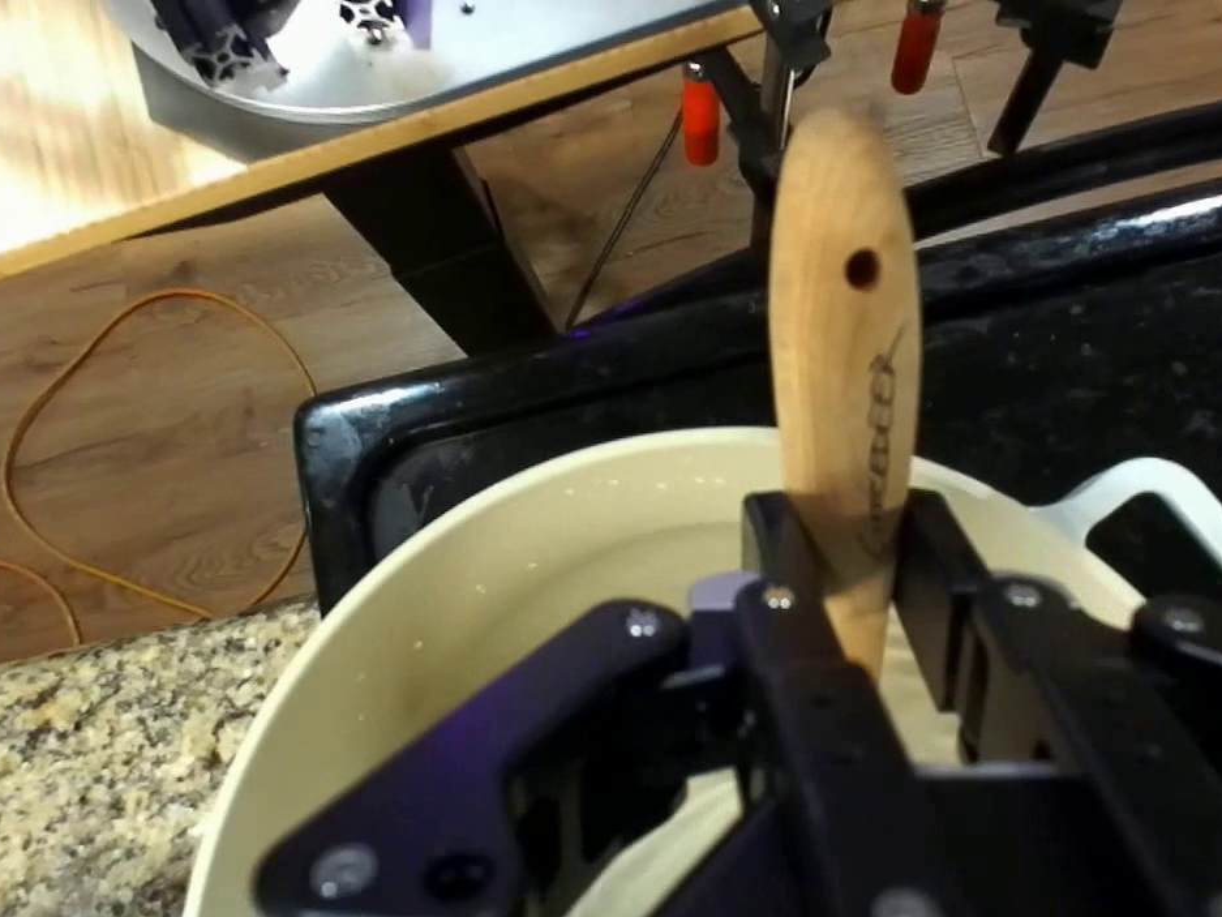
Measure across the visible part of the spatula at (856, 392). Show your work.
Physical span ≈ 2.4 cm
Edges: (774, 392), (921, 392)
Apparent span = 921 - 774 = 147 px
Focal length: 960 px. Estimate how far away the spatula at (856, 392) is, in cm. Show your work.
Depth = focal length * physical span / apparent span = 960 * 2.4 / 147 = 15.7 cm
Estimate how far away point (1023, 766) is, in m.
0.10
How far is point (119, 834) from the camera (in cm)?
38.4
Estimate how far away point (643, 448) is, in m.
0.22
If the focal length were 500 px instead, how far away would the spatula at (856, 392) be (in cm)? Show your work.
Depth = focal length * physical span / apparent span = 500 * 2.4 / 147 = 8.2 cm
